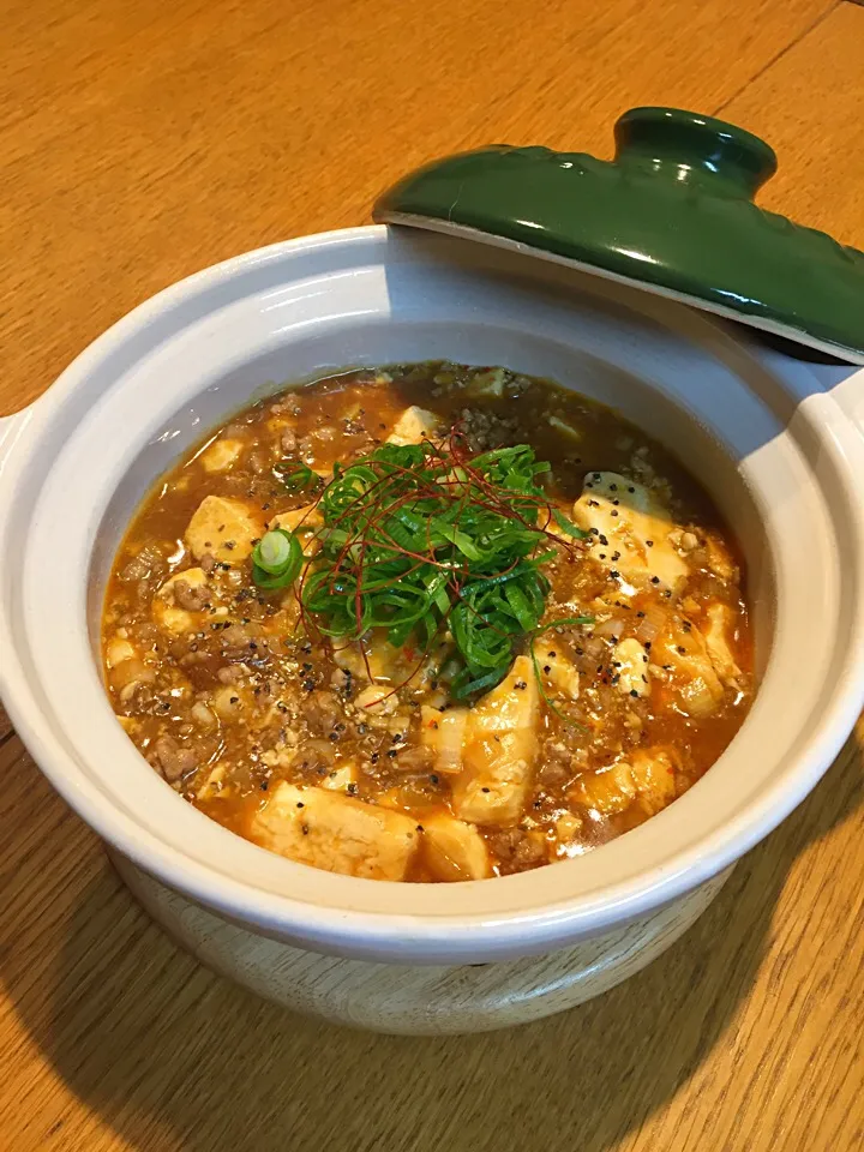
the scallion garnish at (430, 552) width, estimated: 5.8 centimeters.
the lid knob size along longest axis: 3.7 centimeters.
viewer distance to the scallion garnish at (430, 552): 28.5 centimeters.
the tofu cube at (336, 833) longest visible dimension: 3.3 centimeters.
